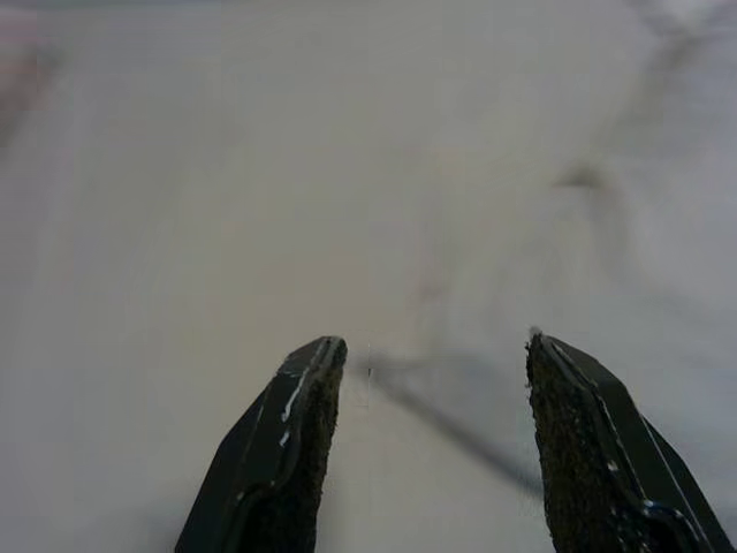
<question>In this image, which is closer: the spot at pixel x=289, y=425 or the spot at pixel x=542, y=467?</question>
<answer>The spot at pixel x=289, y=425 sits closer.</answer>
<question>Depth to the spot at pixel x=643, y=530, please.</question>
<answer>Roughly 2.5 inches from the viewpoint.</answer>
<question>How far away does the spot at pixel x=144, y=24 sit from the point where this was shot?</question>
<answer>33.7 inches from the camera.</answer>
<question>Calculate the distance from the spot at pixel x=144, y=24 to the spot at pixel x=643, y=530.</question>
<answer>Looks like 41.0 inches.</answer>
